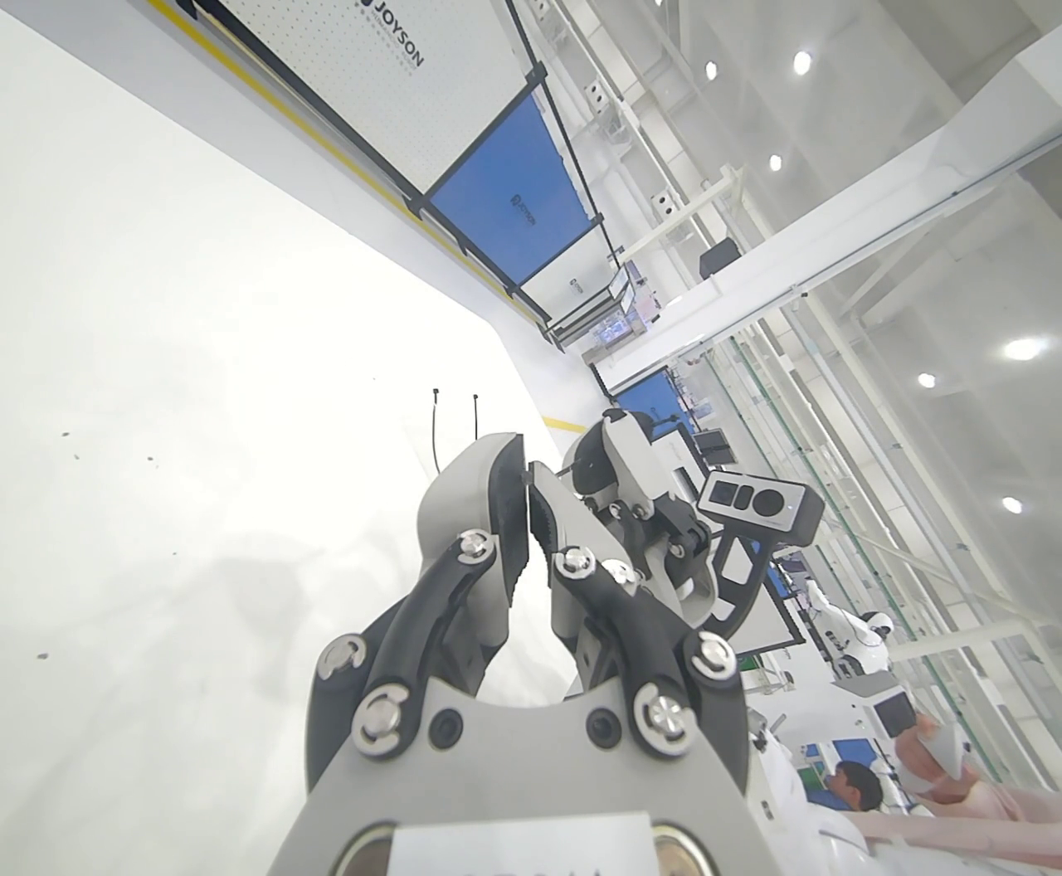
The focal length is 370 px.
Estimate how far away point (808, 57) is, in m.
2.716
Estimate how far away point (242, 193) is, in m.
0.309
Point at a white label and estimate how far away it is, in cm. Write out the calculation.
Location: (587, 844)
Edge pixels: (392, 844), (652, 844)
Apparent span = 652 - 392 = 260 px
True span: about 3.3 cm
Distance from the camera = focal length * true span / apparent span = 370 * 3.3 / 260 = 4.7 cm
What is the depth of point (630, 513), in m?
0.183
